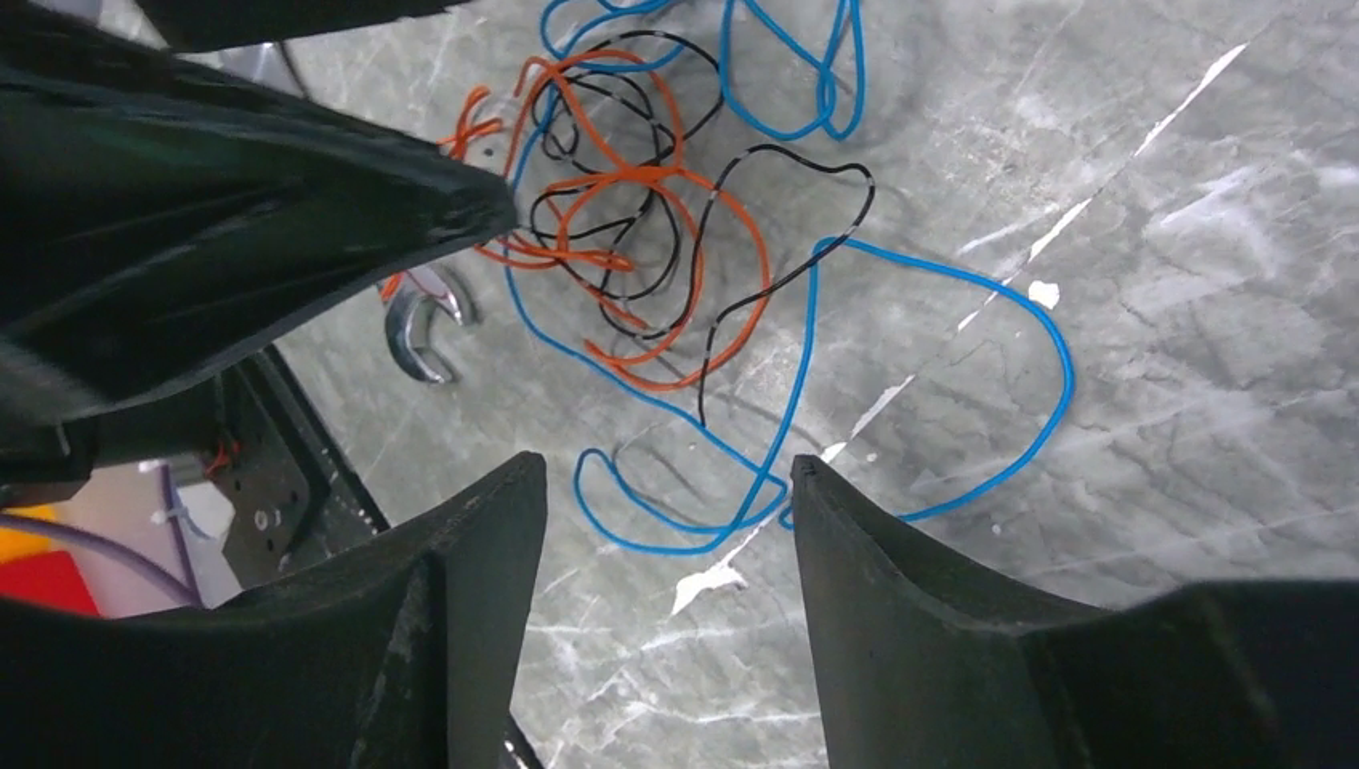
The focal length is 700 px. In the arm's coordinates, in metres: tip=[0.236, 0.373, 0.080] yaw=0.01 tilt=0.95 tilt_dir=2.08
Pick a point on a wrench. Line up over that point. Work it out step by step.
Wrench: pixel (431, 289)
Spot straight below the gripper: (798, 430)
Offset right in the image ≈ -0.155 m
Offset up in the image ≈ 0.046 m
Image right, in the arm's axes = (cos(yaw), sin(yaw)) = (cos(0.01), sin(0.01)) = (1.000, 0.010)
Image up, in the arm's axes = (-sin(yaw), cos(yaw)) = (-0.010, 1.000)
Move = offset right × image right + offset up × image up = -0.155 × (1.000, 0.010) + 0.046 × (-0.010, 1.000) = (-0.155, 0.044) m
New position = tip + move = (0.236, 0.373) + (-0.155, 0.044) = (0.081, 0.417) m
Length of the move = √((-0.155)² + 0.044²) = 0.161 m
Lined up to begin with (within 0.02 m)? 0.161 ≥ 0.02, so no
